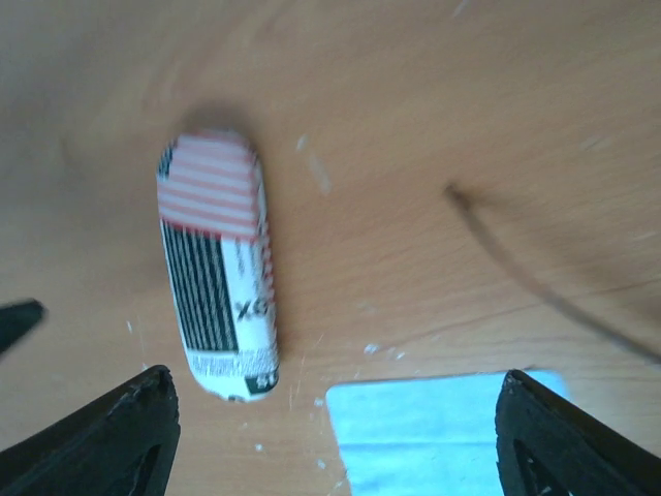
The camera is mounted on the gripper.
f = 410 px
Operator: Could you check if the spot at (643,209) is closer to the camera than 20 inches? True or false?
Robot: true
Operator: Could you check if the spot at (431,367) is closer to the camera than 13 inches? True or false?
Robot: true
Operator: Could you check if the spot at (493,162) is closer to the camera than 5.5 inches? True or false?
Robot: false
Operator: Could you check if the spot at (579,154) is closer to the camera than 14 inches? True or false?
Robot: true
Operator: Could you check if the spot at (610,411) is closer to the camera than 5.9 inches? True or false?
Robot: false
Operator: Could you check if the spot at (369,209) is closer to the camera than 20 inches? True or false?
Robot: true
